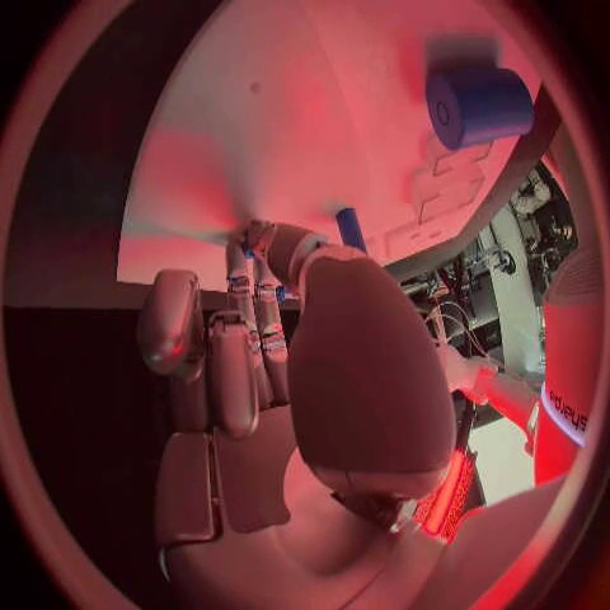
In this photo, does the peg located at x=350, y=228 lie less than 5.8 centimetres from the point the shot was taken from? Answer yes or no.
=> No
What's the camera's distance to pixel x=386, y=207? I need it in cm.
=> 14.3 centimetres
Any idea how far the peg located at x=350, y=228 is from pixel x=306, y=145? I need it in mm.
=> 58 millimetres
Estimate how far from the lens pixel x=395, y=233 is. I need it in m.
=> 0.191 metres
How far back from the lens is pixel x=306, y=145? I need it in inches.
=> 3.0 inches
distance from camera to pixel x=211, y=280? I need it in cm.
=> 19.3 centimetres
